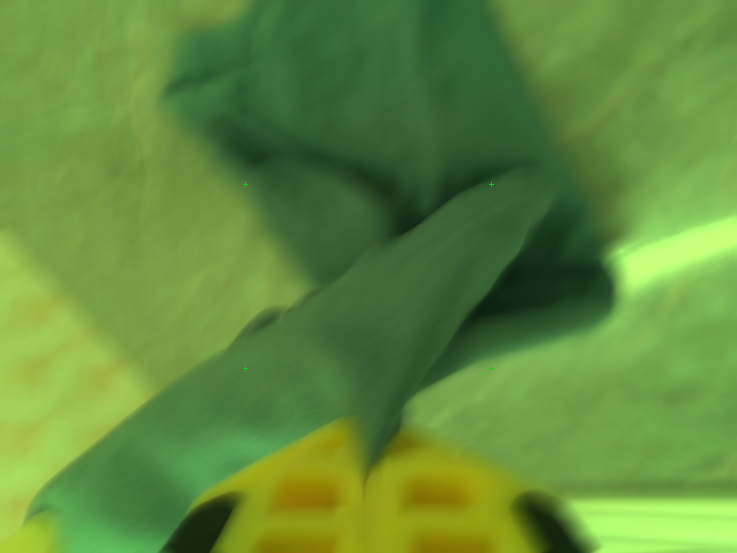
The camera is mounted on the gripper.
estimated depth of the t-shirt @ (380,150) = 25.6 centimetres
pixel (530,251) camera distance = 23.7 centimetres
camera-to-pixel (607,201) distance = 22.0 centimetres
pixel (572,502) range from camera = 35.0 centimetres
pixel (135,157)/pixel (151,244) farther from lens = pixel (151,244)
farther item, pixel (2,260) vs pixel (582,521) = pixel (2,260)
